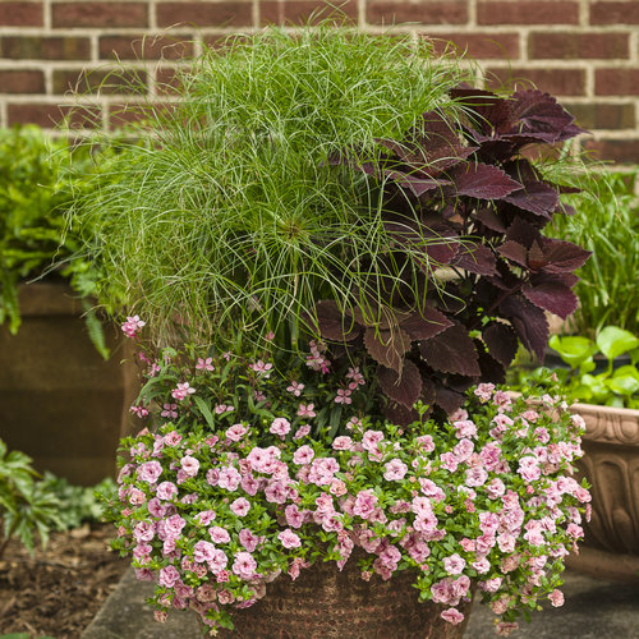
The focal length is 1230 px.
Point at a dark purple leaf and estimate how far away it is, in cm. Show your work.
Pixel: (482, 182)
Opposite edges: (449, 175), (520, 187)
Size in pixels = sqrt((520 - 449)^2 + (187 - 175)^2) = 72 px
Physical size: about 9.0 cm
Distance = focal length * physical size / size in pixels = 1230 * 9.0 / 72 = 153.8 cm
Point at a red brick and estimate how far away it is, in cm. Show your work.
Pixel: (578, 46)
Opposite edges: (528, 46), (628, 45)
Size in pixels = sqrt((628 - 528)^2 + (46 - 45)^2) = 100 px
Physical size: about 20.0 cm
Distance = focal length * physical size / size in pixels = 1230 * 20.0 / 100 = 246.0 cm
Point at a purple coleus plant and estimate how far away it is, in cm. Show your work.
Pixel: (460, 252)
Opposite edges: (404, 421), (514, 93)
Size in pixels = sqrt((514 - 404)^2 + (421 - 93)^2) = 346 px
Physical size: about 44.2 cm
Distance = focal length * physical size / size in pixels = 1230 * 44.2 / 346 = 157.1 cm
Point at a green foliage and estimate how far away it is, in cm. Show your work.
Pixel: (258, 180)
Opposite edges: (120, 307), (423, 42)
Size in pixels = sqrt((423 - 120)^2 + (307 - 42)^2) = 403 px
Physical size: about 52.3 cm
Distance = focal length * physical size / size in pixels = 1230 * 52.3 / 403 = 159.6 cm
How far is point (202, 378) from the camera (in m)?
1.59
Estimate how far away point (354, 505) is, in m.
1.47
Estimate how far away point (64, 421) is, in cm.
238.9
